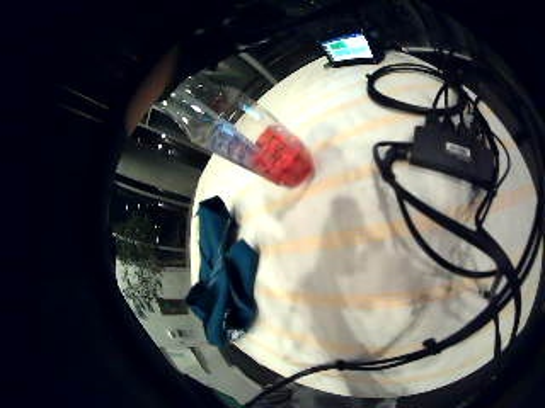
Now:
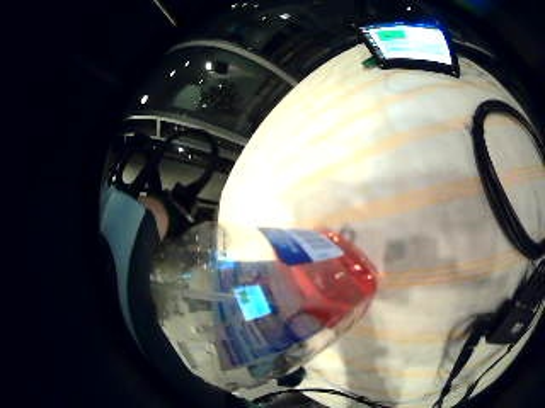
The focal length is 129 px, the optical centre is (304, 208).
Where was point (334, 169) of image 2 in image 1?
[293, 117]
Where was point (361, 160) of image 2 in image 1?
[308, 109]
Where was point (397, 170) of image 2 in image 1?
[325, 108]
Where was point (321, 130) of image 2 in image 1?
[289, 103]
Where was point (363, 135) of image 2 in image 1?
[311, 99]
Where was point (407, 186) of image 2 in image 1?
[329, 112]
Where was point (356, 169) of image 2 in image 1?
[304, 113]
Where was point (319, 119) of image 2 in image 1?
[289, 98]
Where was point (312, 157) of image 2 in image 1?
[281, 116]
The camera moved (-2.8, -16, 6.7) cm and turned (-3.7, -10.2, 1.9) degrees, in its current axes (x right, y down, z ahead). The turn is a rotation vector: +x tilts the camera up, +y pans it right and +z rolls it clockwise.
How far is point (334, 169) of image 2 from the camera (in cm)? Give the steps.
In image 1: (293, 117)
Lens distortion: too large to triangulate
Estimated depth ~ 16.0 cm
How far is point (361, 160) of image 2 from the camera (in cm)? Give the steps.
In image 1: (308, 109)
Lens distortion: too large to triangulate
Estimated depth ~ 13.5 cm
